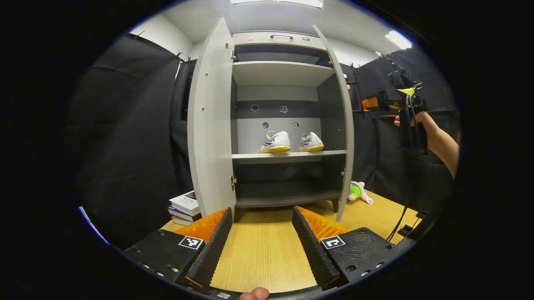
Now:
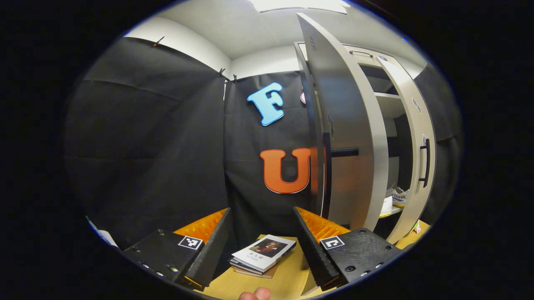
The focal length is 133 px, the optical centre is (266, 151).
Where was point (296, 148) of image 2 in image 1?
hidden
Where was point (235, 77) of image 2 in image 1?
[189, 59]
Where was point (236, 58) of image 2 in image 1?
[197, 42]
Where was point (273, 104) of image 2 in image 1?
hidden
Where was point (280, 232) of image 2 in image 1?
hidden
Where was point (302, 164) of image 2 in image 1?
hidden
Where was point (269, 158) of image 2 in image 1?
hidden
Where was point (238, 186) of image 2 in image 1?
[180, 147]
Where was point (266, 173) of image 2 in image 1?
hidden
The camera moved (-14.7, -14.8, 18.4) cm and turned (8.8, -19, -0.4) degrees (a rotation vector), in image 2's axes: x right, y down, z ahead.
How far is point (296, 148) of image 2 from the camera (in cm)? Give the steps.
In image 1: hidden, so can't triangulate
Depth ≈ 77.5 cm
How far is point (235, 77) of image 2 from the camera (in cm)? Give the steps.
In image 1: (189, 59)
Lens distortion: too large to triangulate
Depth ≈ 89.9 cm
